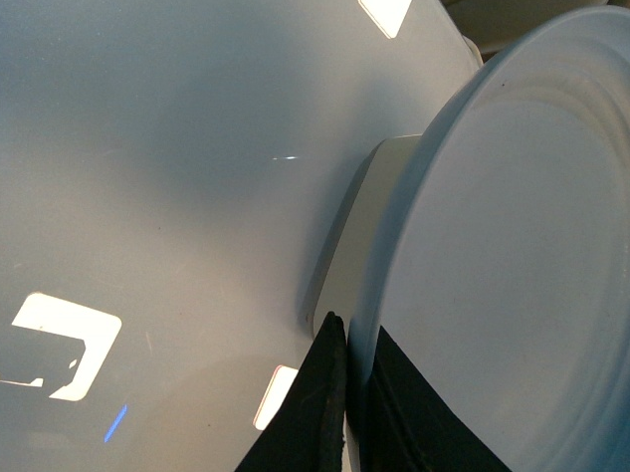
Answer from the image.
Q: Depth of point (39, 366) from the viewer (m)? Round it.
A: About 0.27 m.
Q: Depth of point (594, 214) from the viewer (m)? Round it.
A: About 0.17 m.
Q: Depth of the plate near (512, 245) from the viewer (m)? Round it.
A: About 0.14 m.
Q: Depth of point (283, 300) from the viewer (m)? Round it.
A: About 0.39 m.
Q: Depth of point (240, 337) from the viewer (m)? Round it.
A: About 0.37 m.
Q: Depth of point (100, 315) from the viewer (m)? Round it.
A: About 0.29 m.
